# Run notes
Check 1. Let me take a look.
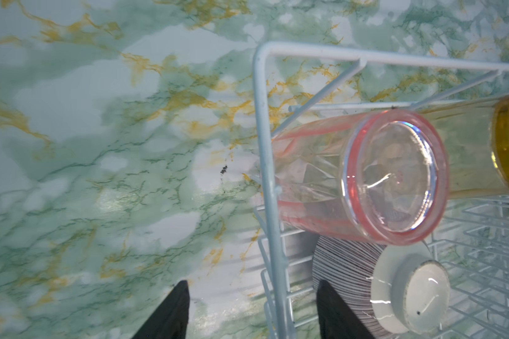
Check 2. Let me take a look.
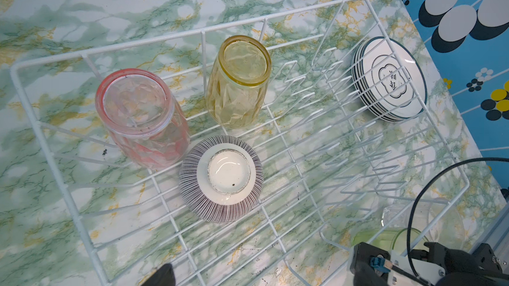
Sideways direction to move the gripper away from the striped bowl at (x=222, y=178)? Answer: right
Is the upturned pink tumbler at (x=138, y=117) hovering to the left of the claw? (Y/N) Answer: Y
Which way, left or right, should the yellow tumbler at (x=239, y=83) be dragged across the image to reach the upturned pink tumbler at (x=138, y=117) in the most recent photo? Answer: left
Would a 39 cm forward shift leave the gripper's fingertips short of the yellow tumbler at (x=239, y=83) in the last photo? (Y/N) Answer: N
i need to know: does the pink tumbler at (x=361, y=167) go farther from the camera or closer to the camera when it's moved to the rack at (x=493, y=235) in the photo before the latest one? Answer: farther
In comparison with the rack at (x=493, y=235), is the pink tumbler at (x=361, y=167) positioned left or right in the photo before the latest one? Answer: left
